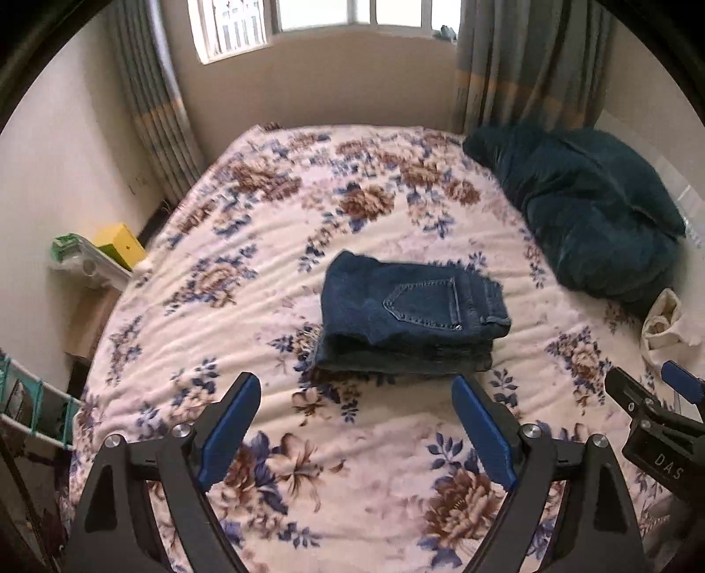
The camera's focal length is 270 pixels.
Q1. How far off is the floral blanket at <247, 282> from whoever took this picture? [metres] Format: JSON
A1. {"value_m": 0.575}

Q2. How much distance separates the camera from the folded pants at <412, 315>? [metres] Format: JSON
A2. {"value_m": 0.414}

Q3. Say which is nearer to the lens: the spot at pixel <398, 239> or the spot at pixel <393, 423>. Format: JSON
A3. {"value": "spot at pixel <393, 423>"}

